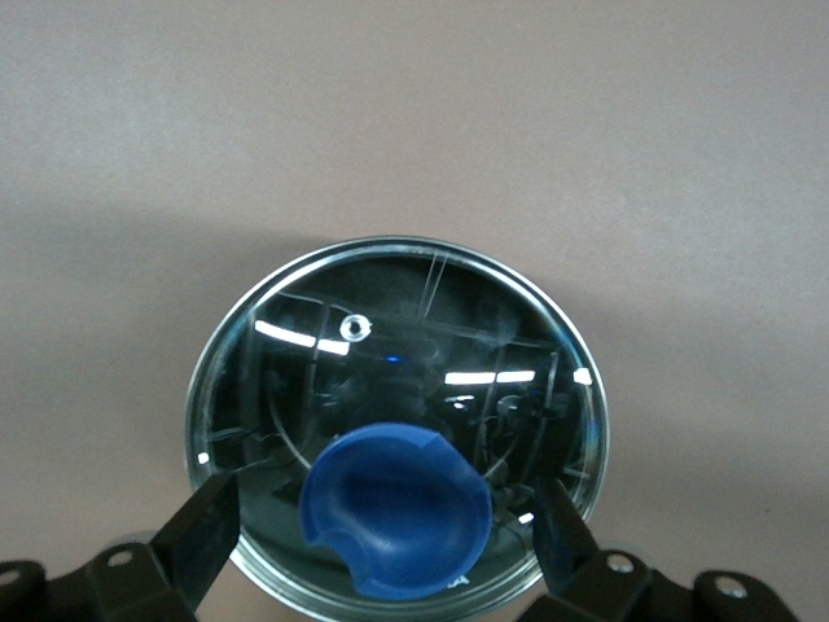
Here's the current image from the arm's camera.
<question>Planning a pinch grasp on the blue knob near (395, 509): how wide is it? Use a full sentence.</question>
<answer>In reality, the blue knob near (395, 509) is 5.8 cm wide.</answer>
